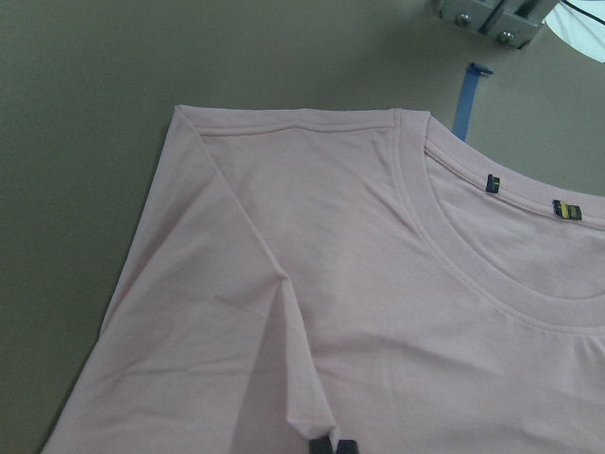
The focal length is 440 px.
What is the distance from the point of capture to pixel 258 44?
27.6cm

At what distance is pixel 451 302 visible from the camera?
24.0cm

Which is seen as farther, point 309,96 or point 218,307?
point 309,96

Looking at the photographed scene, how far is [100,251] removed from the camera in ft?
0.704

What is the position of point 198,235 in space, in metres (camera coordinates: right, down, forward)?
(-0.053, 0.003, 0.226)

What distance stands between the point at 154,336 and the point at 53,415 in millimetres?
51

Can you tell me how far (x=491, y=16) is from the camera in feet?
0.979

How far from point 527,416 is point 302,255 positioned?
0.467 ft

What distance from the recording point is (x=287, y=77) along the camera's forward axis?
0.892 ft

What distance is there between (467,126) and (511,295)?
111 millimetres

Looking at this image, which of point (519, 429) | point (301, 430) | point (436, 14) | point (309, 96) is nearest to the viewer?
point (301, 430)

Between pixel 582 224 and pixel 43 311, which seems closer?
pixel 43 311

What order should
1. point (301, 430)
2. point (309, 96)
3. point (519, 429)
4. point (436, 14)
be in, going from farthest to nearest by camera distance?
point (436, 14) → point (309, 96) → point (519, 429) → point (301, 430)

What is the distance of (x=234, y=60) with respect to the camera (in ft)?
0.882

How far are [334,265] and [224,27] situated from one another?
0.541 feet

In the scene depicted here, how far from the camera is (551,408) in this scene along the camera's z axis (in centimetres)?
22.9

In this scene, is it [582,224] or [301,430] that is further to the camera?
[582,224]

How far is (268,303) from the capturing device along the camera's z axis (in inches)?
8.69

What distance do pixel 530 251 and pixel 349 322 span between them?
0.402 ft

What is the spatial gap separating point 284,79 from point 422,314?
0.527 feet

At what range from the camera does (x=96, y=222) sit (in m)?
0.219

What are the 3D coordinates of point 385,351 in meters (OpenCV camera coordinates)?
(0.042, 0.062, 0.223)

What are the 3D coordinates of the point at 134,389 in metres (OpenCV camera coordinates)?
(-0.075, 0.071, 0.195)
